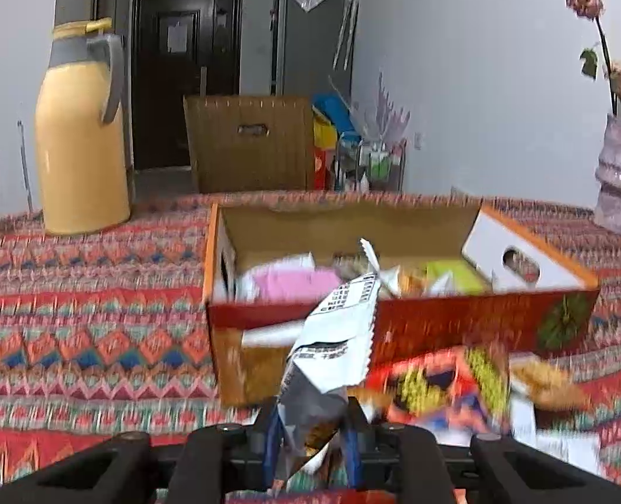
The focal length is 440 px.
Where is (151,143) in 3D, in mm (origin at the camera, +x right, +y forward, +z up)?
(-1737, 4532, 1222)

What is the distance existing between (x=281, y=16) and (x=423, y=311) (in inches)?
119.69

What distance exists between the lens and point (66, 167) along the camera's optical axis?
53.9cm

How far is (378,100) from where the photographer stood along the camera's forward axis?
8.340 ft

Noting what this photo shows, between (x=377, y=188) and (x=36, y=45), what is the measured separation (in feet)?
7.358

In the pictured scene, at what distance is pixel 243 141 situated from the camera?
1.235 metres

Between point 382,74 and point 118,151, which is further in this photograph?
point 382,74

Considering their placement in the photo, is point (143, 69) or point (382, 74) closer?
point (382, 74)

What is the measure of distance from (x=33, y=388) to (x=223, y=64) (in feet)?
15.625

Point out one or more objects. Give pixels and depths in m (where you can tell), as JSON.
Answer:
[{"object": "orange cardboard box", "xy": [401, 318], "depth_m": 0.290}, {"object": "yellow thermos", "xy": [84, 142], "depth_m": 0.537}, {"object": "white snack packet", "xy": [337, 342]}]

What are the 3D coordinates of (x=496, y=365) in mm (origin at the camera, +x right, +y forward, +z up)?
(117, 251, -69)

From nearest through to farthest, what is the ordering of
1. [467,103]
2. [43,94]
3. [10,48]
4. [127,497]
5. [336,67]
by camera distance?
[127,497] < [43,94] < [467,103] < [10,48] < [336,67]

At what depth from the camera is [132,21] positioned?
13.182 feet

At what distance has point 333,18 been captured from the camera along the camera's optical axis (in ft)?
9.374

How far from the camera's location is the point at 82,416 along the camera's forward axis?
24.9cm

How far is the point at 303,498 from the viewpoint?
0.207m

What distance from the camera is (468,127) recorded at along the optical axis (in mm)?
1602

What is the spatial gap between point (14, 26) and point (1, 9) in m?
0.179
